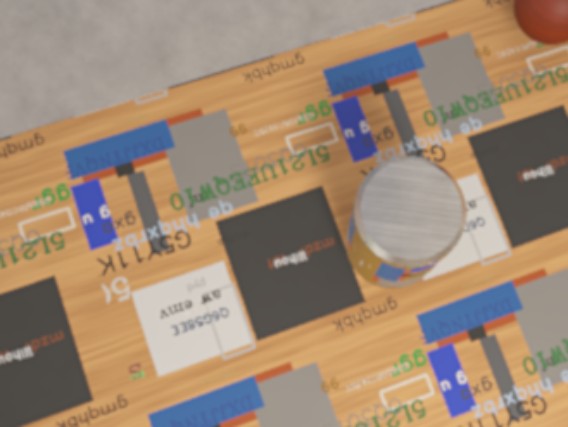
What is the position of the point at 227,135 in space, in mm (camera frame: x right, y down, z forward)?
(-44, -62, 562)

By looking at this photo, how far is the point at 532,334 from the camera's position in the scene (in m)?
0.511

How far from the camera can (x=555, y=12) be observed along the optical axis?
518 millimetres

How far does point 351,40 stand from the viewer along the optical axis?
57.9 centimetres

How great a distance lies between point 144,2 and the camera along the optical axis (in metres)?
1.321

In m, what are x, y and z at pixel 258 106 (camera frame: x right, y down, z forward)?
(-0.019, -0.087, 0.567)

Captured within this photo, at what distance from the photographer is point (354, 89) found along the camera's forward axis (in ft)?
1.863

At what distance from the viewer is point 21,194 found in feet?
1.822

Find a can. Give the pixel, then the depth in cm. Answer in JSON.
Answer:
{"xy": [404, 222], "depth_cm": 42.5}

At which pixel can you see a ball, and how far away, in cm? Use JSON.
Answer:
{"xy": [555, 0], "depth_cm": 51.5}

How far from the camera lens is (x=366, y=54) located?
575mm

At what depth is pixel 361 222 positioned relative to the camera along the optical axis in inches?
16.82
